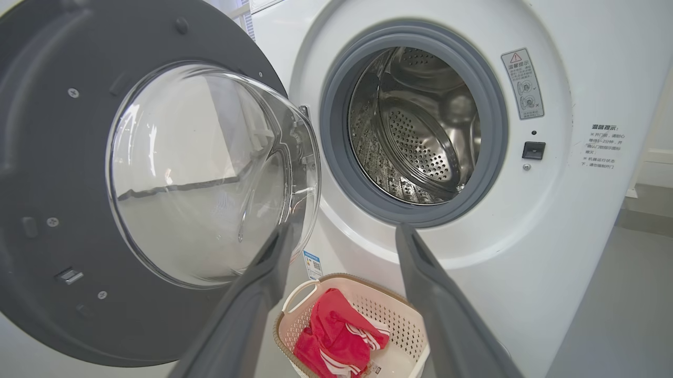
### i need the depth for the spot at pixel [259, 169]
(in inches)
Depth: 13.0 inches.

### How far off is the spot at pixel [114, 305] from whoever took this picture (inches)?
The camera is 8.7 inches from the spot at pixel [114, 305].

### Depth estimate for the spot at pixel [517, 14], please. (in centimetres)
Somewhere near 26.3 centimetres.

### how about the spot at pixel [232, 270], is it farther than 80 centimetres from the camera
no

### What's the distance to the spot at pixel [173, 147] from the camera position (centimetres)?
Its depth is about 25.3 centimetres.

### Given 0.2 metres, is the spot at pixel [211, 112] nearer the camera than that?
no

